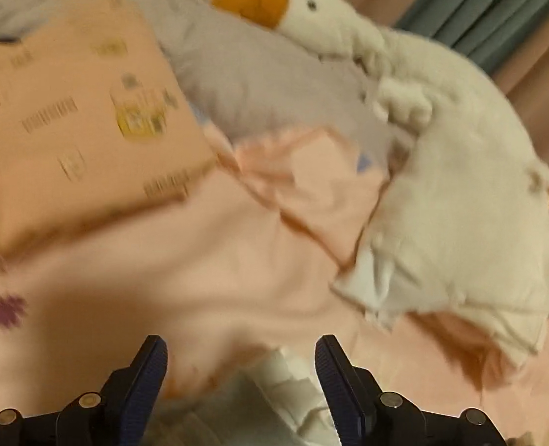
What's the depth to the point at (140, 179) in mm? Digits only.
160
More than 90 millimeters between the camera and the point at (210, 291)? True or false?
True.
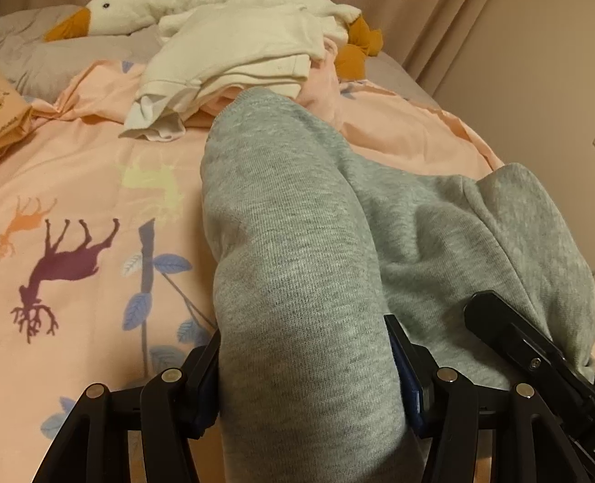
What's the depth to the point at (486, 105) in mm? Digits only.
1046
More than 410 millimeters between the camera and the point at (492, 80)? True or false?
True.
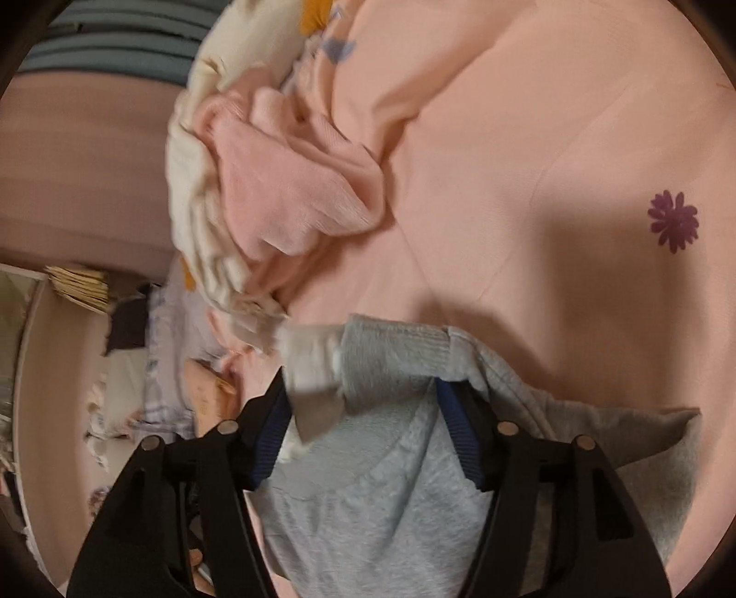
What's the depth to the point at (403, 336) in mm? Digits only.
105
More than 90 millimeters between the camera and the point at (190, 267)? True or false?
True.
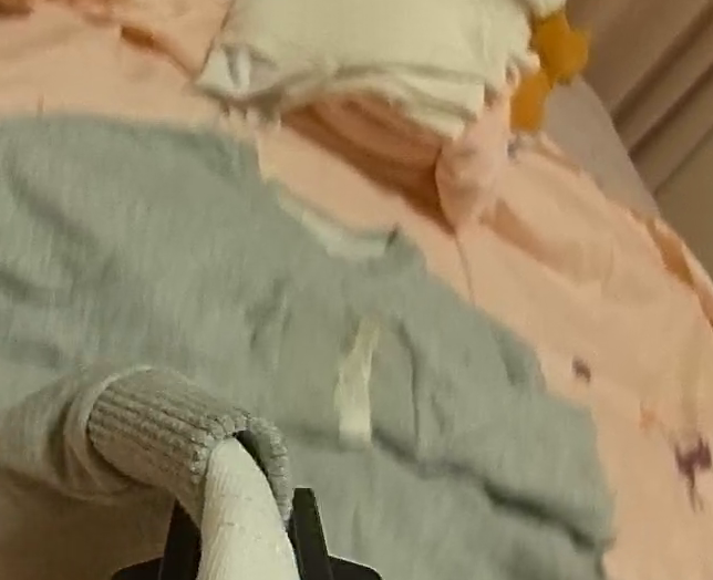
What's the depth to the point at (629, 371) in mm? Digits only.
697
More than 390 millimeters between the camera and the point at (207, 41)? True or false?
True.
